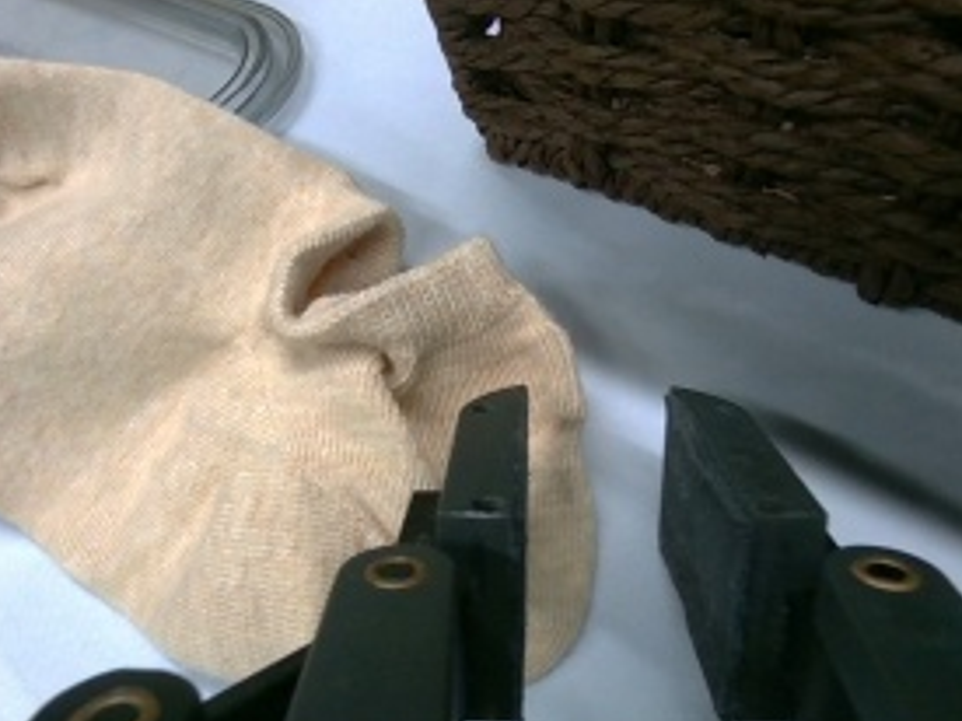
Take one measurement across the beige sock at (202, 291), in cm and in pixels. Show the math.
Real size ≈ 7.5 cm
Endpoints: (66, 565), (277, 142)
Apparent size = sqrt((277 - 66)^2 + (565 - 142)^2) = 473 px
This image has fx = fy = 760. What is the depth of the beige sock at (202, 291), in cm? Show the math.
Depth = focal length * real size / apparent size = 760 * 7.5 / 473 = 12.1 cm
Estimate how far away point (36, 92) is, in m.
0.130
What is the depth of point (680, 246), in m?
0.135
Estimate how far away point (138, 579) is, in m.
0.113
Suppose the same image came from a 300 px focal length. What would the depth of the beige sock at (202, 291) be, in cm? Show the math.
Depth = focal length * real size / apparent size = 300 * 7.5 / 473 = 4.8 cm
